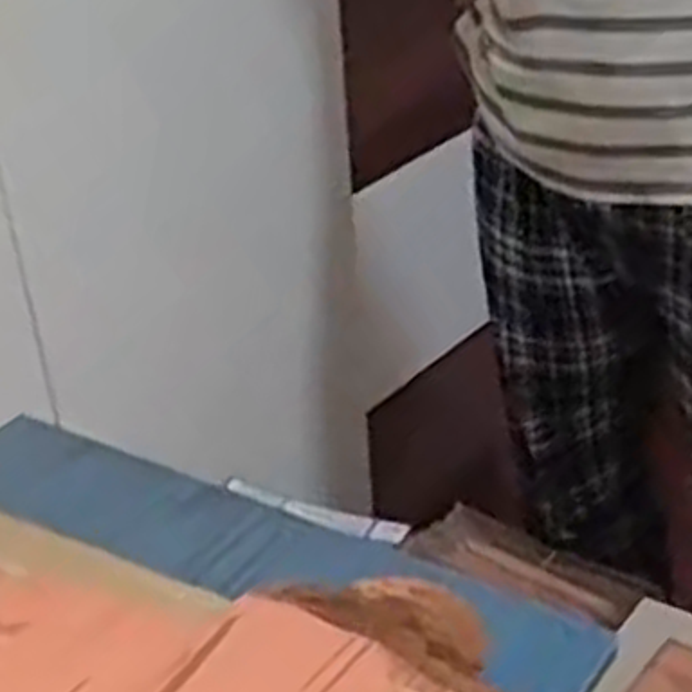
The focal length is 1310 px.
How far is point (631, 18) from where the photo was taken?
106.3 cm

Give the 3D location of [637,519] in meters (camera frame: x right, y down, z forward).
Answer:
(0.300, 0.179, 1.327)

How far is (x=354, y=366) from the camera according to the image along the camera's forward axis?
165.9 centimetres

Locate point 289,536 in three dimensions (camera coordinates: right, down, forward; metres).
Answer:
(-0.032, 0.108, 0.748)

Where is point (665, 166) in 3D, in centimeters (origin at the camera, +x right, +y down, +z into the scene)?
(25.6, -14.3, 104.7)

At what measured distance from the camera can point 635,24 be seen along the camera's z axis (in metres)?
1.063

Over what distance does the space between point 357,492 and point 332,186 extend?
431 mm

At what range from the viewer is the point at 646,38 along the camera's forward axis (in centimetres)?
106.3

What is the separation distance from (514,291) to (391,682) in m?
0.695

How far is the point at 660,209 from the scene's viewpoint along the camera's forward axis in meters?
1.064

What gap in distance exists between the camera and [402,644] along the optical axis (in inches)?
24.16

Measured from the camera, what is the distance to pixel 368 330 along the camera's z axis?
1.623m

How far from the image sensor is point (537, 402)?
1307 millimetres

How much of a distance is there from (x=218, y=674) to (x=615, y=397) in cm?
73.8

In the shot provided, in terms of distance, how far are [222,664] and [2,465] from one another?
0.852 ft

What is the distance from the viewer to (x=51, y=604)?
2.116 ft
